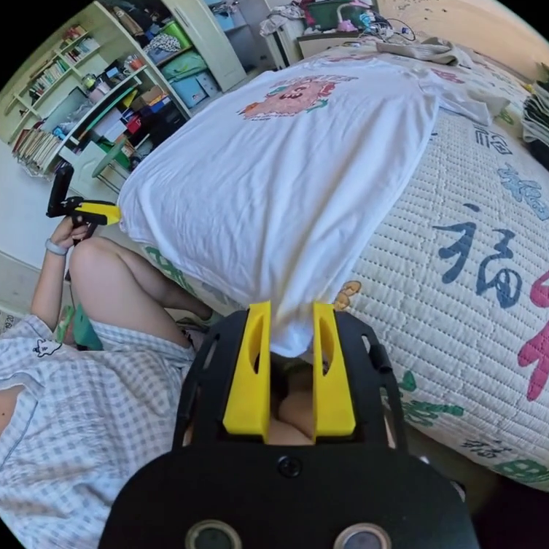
The z-distance from the camera to the point at x=387, y=207 is 0.17 m.
Between the point at x=340, y=186 and the point at x=325, y=310, the nearer to the camera turns out to be the point at x=325, y=310.
The segment joining the point at x=170, y=263 and the point at x=461, y=247 has a length of 0.41 m.
The point at x=170, y=263 appears at a camera distance of 0.34 m.
distance from the point at x=160, y=187 to the point at x=235, y=236 is roughly 0.23 m
The point at x=461, y=247 is at a depth of 0.13 m.
